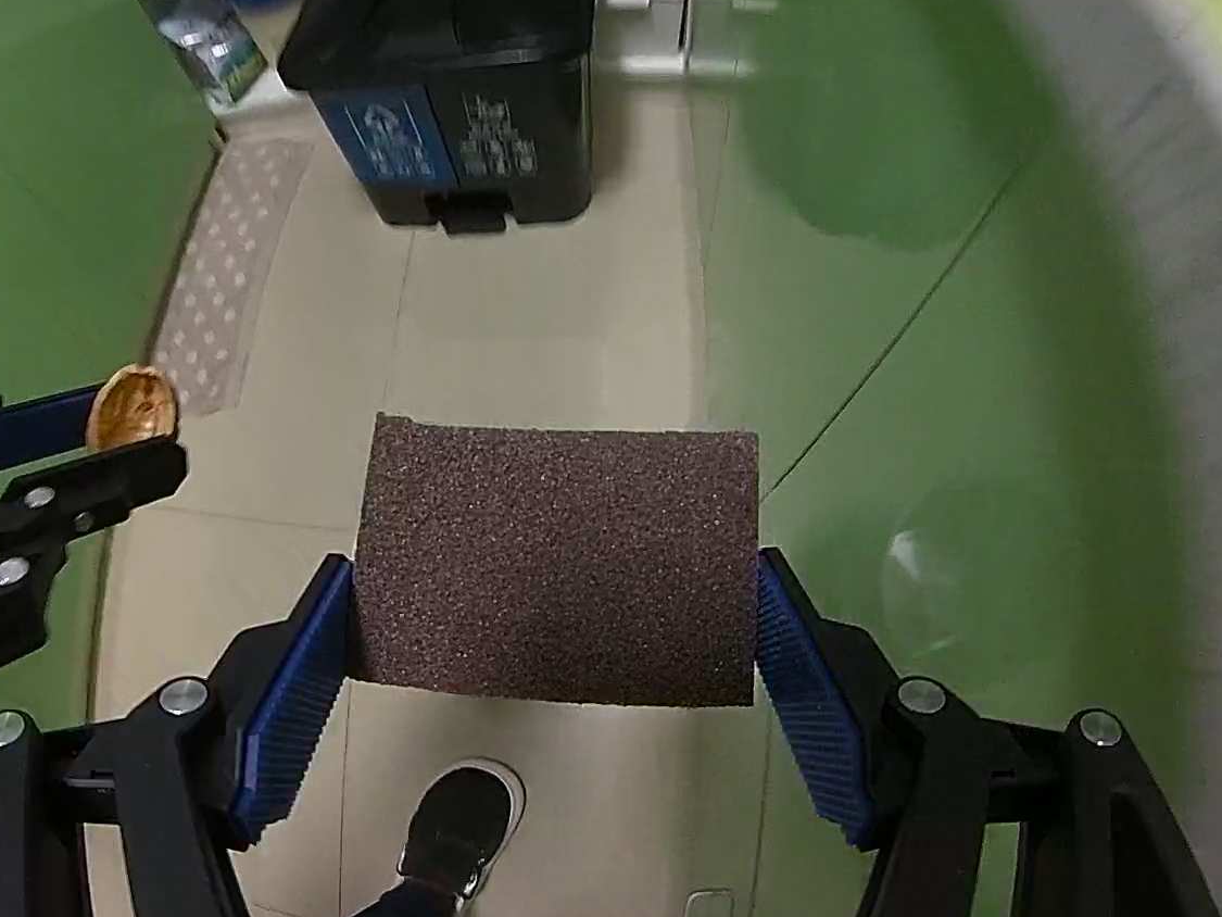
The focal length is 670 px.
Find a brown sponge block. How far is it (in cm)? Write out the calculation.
Position in the image: (520, 563)
Edges: (358, 552), (754, 571)
Apparent size = √((754 - 358)² + (571 - 552)²) = 396 px
True size ≈ 7.0 cm
Distance from the camera = focal length × true size / apparent size = 670 × 7.0 / 396 = 11.8 cm
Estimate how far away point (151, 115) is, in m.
0.96
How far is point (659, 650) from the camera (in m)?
0.10
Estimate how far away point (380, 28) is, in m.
0.73
